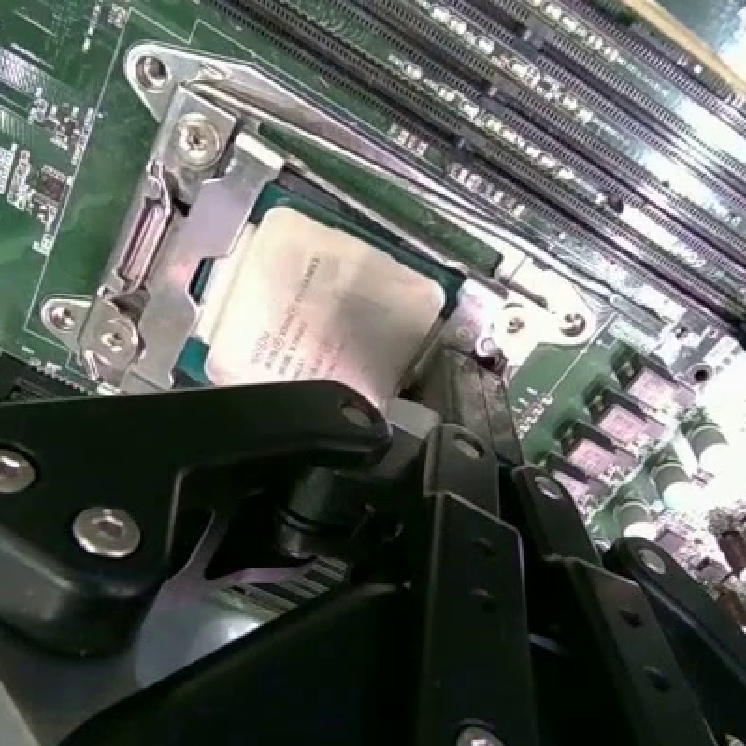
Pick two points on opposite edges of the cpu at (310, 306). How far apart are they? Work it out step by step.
Physical span ≈ 4.3 cm
Edges: (222, 290), (433, 329)
Span in pixels = √((433 − 222)² + (329 − 290)²) = 215 px
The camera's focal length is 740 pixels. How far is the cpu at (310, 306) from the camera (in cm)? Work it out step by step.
Depth = focal length × physical span / span in pixels = 740 × 4.3 / 215 = 14.8 cm
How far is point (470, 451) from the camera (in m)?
0.13
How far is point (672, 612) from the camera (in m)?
0.11
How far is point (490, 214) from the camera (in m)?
0.14
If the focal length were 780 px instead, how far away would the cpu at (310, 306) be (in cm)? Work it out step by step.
Depth = focal length × physical span / span in pixels = 780 × 4.3 / 215 = 15.6 cm
